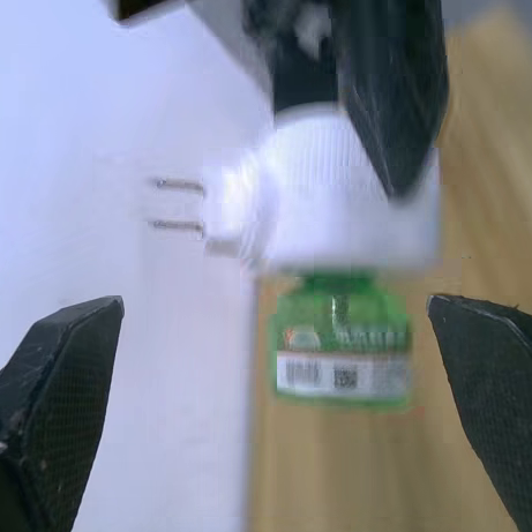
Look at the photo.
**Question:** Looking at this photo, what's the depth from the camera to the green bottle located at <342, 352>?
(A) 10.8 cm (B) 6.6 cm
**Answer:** (A)

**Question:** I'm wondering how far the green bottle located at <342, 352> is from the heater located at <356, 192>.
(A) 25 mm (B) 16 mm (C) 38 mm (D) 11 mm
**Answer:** (C)

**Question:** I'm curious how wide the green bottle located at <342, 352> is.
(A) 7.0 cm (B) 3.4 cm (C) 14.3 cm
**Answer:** (B)

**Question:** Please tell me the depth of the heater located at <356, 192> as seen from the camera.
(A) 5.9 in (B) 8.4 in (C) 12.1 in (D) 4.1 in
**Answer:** (D)

